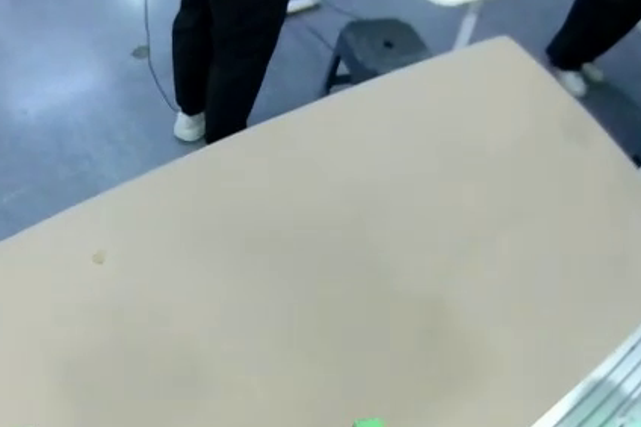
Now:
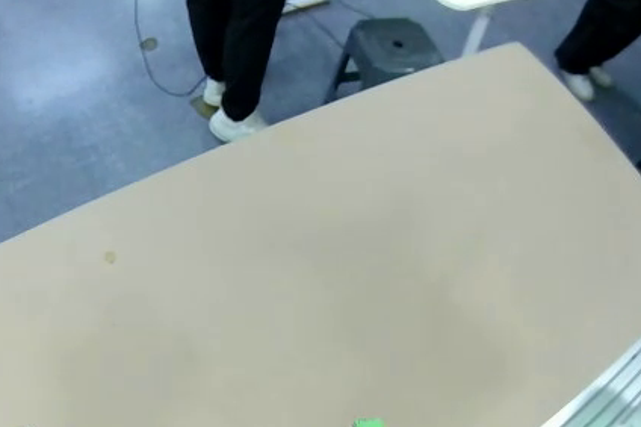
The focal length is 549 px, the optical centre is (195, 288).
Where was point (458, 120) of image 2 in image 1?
[447, 114]
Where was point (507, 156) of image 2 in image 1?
[497, 149]
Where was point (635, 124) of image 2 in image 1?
[629, 118]
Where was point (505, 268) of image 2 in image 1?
[498, 260]
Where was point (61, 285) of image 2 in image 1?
[50, 287]
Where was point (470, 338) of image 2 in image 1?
[464, 331]
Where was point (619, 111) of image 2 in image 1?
[613, 107]
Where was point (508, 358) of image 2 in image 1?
[503, 350]
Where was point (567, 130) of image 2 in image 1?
[558, 122]
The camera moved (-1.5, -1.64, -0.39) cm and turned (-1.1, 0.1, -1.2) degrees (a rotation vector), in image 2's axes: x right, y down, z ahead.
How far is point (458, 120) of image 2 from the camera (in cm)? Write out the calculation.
Match in image 1: (447, 114)
Lens distortion: too large to triangulate
Depth ≈ 84.0 cm
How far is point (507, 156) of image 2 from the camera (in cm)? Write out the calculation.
Match in image 1: (497, 149)
Lens distortion: too large to triangulate
Depth ≈ 80.5 cm
